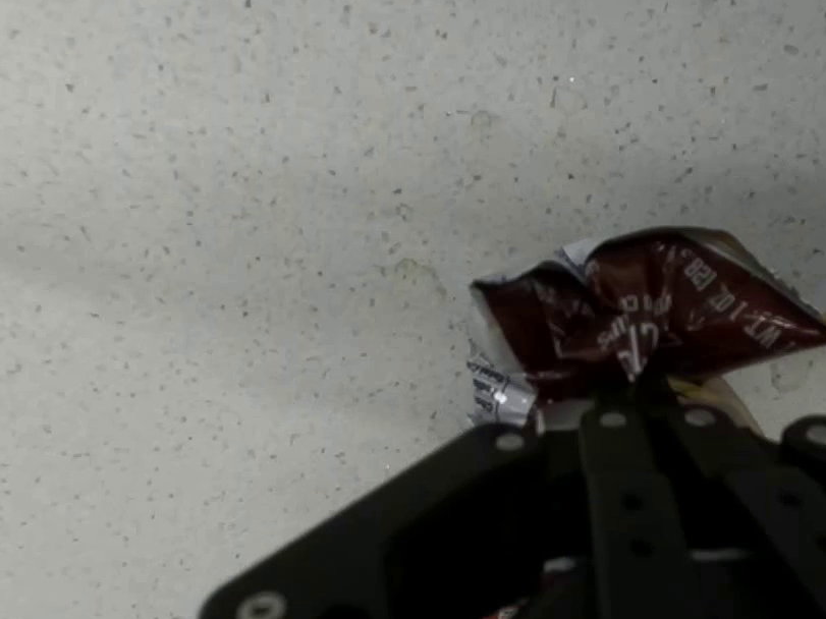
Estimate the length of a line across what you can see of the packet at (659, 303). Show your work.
Real size ≈ 3.0 cm
Endpoints: (645, 229), (673, 374)
Apparent size = √((673 − 645)² + (374 − 229)²) = 148 px
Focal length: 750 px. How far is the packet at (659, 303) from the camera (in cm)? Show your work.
Depth = focal length × real size ÷ apparent size = 750 × 3.0 ÷ 148 = 15.2 cm
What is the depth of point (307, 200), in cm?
25.3
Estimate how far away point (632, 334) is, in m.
0.145
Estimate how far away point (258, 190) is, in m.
0.252
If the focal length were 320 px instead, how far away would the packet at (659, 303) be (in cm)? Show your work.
Depth = focal length × real size ÷ apparent size = 320 × 3.0 ÷ 148 = 6.5 cm
